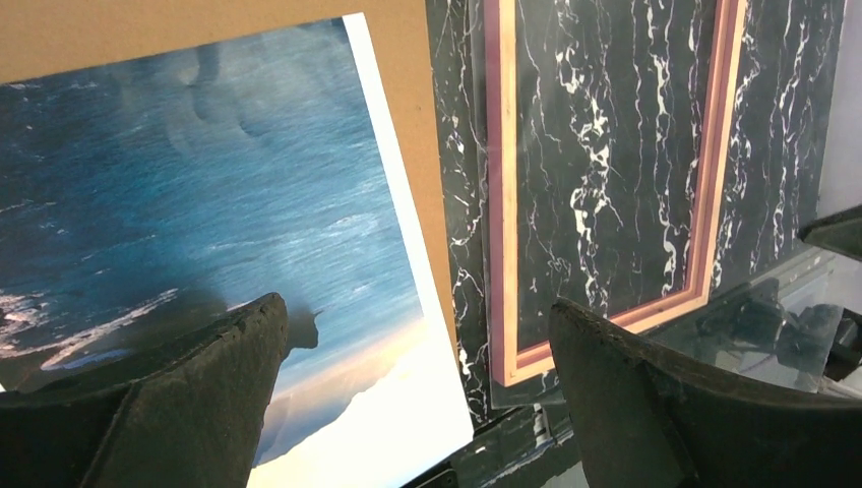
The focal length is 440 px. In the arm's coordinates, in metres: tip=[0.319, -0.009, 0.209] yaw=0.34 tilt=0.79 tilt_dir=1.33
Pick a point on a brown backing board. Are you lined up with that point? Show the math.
Brown backing board: at (61, 36)
Spot straight below the gripper: (289, 218)
Error right in the image: about -0.113 m
Error up in the image: about 0.108 m
Image right, in the arm's axes = (cos(yaw), sin(yaw)) = (cos(0.34), sin(0.34)) = (0.943, 0.333)
Image up, in the arm's axes = (-sin(yaw), cos(yaw)) = (-0.333, 0.943)
Move = error right * image right + error up * image up = -0.113 * (0.943, 0.333) + 0.108 * (-0.333, 0.943) = (-0.143, 0.064) m
New position = tip + move = (0.319, -0.009) + (-0.143, 0.064) = (0.176, 0.055) m
Distance to move = sqrt((-0.143)^2 + 0.064^2) = 0.157 m
Lined up (within 0.02 m)? 0.157 >= 0.02, so no
